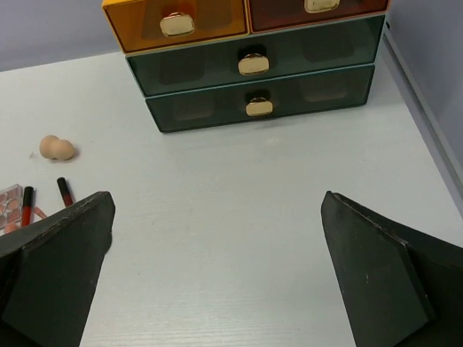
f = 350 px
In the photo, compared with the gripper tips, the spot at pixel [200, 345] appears lower.
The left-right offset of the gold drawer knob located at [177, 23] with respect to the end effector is 44 mm left.
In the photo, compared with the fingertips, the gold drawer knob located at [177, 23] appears higher.
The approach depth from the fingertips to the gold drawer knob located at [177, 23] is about 284 mm.
